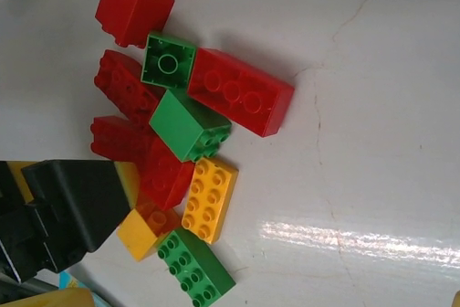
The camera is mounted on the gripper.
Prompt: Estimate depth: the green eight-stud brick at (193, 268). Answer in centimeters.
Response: 27.6

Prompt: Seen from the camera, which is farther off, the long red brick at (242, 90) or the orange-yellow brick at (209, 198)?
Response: orange-yellow brick

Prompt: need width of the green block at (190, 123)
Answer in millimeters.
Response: 50

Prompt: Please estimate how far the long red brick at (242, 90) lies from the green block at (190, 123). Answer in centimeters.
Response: 4.1

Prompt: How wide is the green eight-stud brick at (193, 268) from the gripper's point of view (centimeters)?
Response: 3.6

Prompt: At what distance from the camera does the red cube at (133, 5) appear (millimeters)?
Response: 230

